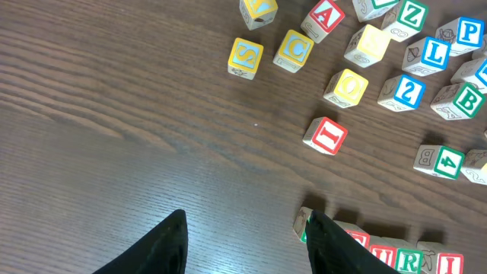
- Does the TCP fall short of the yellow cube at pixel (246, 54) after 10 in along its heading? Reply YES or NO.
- NO
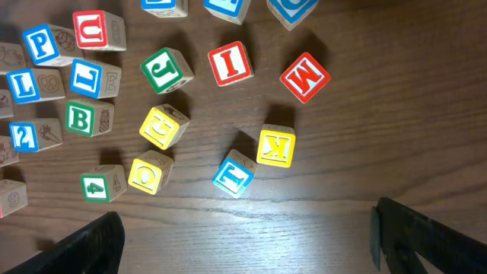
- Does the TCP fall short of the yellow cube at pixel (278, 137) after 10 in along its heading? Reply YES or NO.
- NO
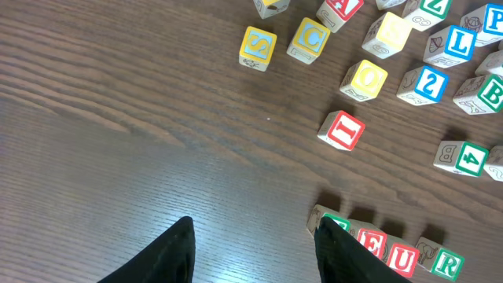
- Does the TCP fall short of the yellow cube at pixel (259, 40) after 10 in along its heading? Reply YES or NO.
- NO
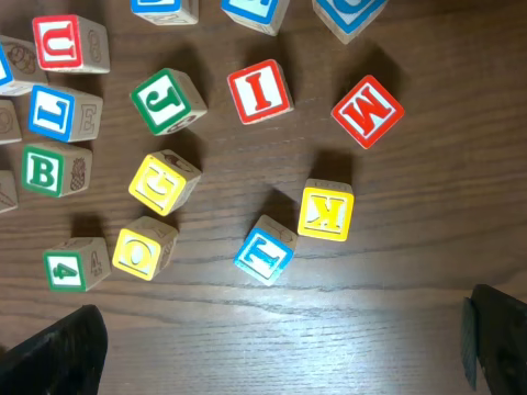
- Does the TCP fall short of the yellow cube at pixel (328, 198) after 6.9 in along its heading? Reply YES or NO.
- NO
